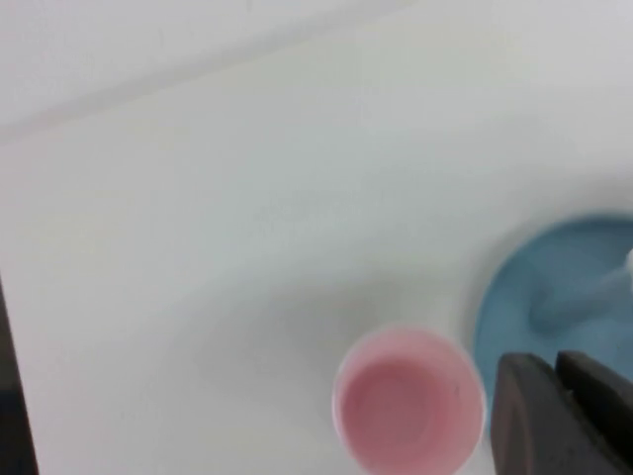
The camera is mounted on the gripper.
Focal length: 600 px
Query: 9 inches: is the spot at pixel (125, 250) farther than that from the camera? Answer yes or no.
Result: Yes.
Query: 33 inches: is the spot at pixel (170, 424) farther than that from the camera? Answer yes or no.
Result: No.
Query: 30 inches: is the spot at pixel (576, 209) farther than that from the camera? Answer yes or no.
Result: No.
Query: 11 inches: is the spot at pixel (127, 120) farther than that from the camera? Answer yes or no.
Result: Yes.
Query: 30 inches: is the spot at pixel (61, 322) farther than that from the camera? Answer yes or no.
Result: No.
